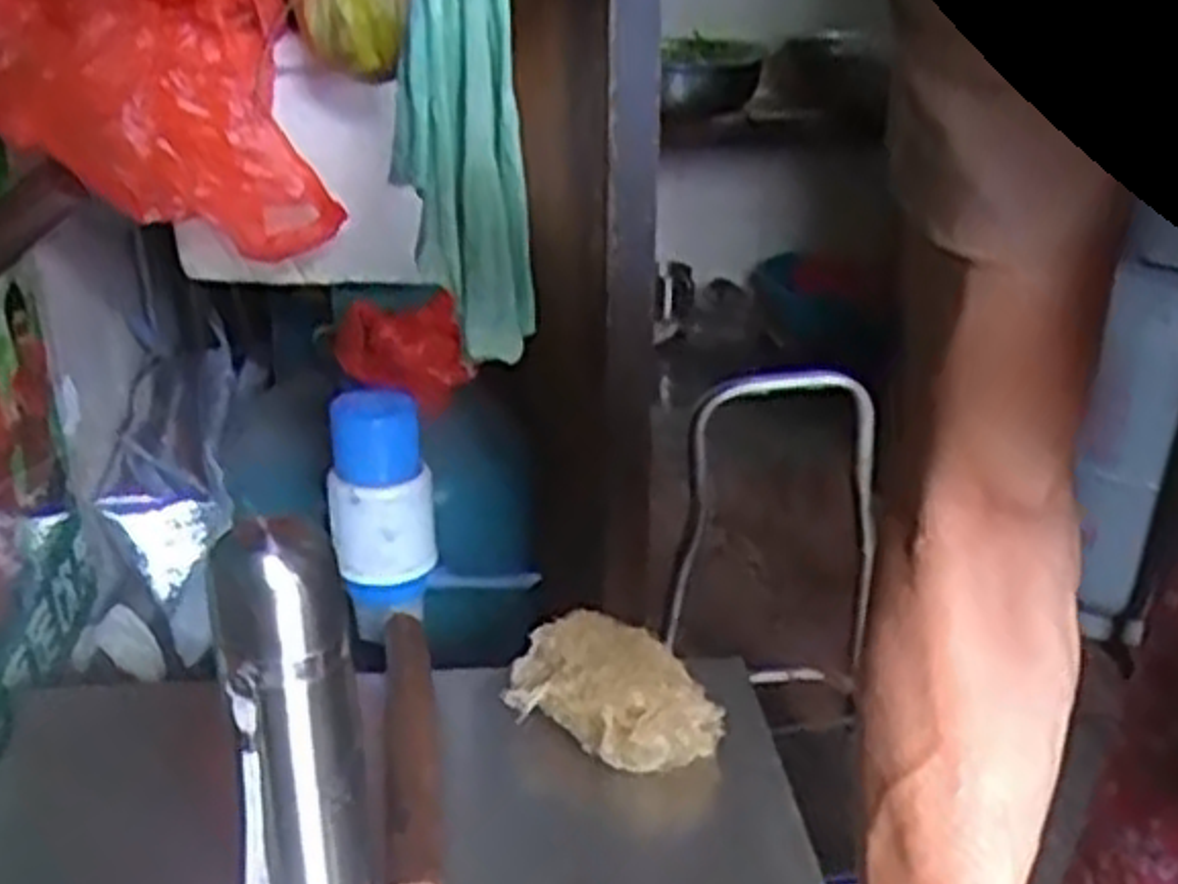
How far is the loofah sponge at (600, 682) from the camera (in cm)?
82.7
